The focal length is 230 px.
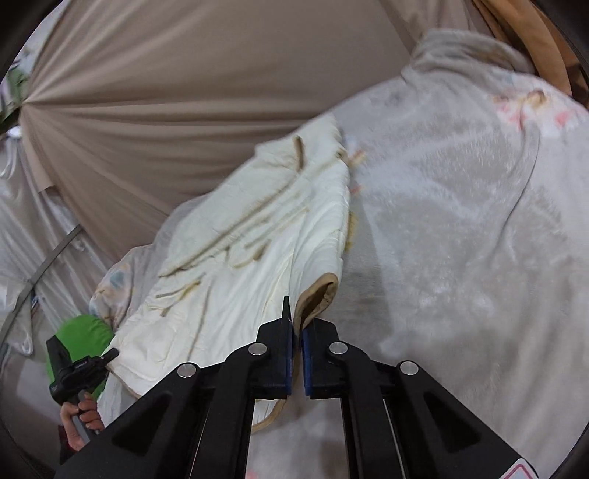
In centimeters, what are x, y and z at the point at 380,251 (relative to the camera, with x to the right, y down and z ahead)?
(10.0, 0.2, 24.4)

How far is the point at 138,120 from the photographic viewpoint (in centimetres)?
45.5

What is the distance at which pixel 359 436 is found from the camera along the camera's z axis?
0.041 metres

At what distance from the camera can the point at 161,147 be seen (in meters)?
0.548

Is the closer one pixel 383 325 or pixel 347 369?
pixel 347 369

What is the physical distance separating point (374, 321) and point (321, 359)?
0.136 m

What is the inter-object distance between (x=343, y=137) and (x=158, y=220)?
745mm

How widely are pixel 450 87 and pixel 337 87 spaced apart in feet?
0.981

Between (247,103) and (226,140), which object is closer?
(247,103)

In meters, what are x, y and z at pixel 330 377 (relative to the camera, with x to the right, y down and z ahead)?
(0.013, 0.044, 0.069)

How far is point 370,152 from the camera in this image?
1.180 feet

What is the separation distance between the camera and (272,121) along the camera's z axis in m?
0.551

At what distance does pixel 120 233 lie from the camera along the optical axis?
2.558ft

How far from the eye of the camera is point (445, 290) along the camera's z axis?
0.544ft

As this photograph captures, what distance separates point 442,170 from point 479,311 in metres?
0.196

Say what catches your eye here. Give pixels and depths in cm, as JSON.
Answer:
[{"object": "blanket", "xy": [460, 240], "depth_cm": 18.0}]

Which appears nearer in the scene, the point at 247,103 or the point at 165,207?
the point at 247,103

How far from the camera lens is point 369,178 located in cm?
32.8
